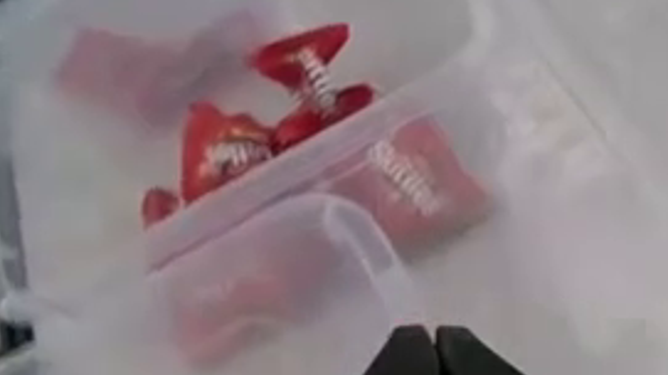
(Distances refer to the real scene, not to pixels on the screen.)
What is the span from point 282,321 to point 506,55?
21.7 cm

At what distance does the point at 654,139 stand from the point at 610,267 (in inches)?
3.20

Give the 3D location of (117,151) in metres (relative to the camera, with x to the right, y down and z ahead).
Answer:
(-0.155, -0.025, 0.582)

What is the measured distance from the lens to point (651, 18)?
47.9cm

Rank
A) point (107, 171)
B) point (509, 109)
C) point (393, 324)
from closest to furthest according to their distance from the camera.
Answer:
point (393, 324) → point (509, 109) → point (107, 171)

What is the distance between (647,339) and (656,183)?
89mm

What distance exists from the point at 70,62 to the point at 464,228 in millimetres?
248

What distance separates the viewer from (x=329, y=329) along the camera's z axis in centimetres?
45.2

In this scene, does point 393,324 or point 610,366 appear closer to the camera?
point 610,366

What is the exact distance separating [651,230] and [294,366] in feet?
0.683

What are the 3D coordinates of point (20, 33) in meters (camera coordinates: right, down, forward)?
(-0.165, -0.081, 0.434)

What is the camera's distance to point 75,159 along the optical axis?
593 millimetres

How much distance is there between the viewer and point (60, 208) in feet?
1.882

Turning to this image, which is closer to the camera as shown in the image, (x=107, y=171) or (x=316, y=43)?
(x=316, y=43)

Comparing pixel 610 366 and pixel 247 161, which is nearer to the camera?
pixel 610 366

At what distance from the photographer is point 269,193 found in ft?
1.043

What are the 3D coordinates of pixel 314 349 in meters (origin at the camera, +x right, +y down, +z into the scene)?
(-0.011, 0.091, 0.449)

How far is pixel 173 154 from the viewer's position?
22.09 inches

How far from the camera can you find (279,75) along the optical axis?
1.484ft

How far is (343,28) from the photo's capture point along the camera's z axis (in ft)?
1.508

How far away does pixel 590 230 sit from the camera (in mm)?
426

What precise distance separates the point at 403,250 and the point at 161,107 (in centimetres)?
23.1

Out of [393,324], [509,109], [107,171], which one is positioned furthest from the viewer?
[107,171]
